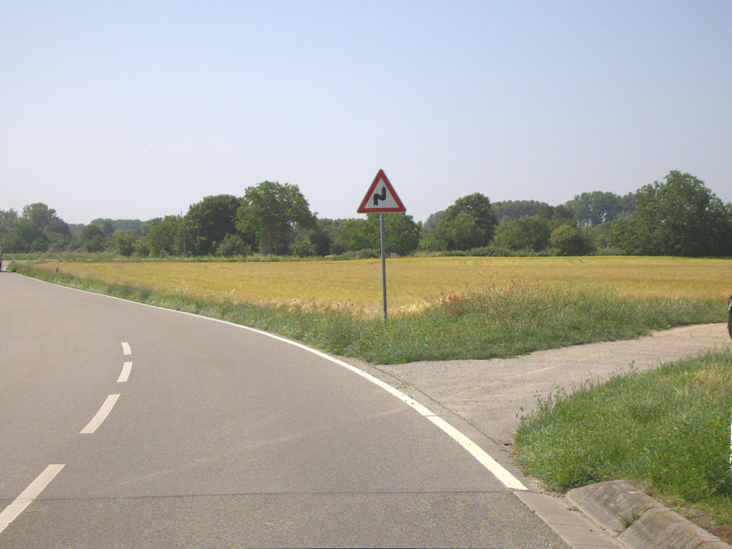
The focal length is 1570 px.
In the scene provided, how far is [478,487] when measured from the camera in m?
10.1

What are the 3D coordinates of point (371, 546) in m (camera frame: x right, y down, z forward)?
(0.03, 1.41, 8.19)

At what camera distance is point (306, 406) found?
610 inches

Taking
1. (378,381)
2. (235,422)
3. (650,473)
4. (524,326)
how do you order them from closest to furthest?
(650,473) → (235,422) → (378,381) → (524,326)

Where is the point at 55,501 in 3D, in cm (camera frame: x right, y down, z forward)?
(-193, 140, 977)

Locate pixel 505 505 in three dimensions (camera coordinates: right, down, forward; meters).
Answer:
(0.84, 1.37, 9.38)

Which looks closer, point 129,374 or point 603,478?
point 603,478

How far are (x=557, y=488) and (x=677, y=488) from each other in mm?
1223

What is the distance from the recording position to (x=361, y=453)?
1174 cm

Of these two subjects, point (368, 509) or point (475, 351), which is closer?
point (368, 509)

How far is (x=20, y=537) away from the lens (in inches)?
335

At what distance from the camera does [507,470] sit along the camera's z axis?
10.9 metres

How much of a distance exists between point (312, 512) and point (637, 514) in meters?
1.90

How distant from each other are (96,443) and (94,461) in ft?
4.00

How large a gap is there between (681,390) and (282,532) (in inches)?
244

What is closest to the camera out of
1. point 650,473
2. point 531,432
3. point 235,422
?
point 650,473

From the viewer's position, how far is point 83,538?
842 centimetres

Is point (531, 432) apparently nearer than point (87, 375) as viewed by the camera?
Yes

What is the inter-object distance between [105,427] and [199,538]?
5.76 m

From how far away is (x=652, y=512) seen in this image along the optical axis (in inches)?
331

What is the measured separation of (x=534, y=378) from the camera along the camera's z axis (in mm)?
17808

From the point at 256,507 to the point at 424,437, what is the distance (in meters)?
3.65

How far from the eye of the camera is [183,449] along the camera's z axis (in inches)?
481
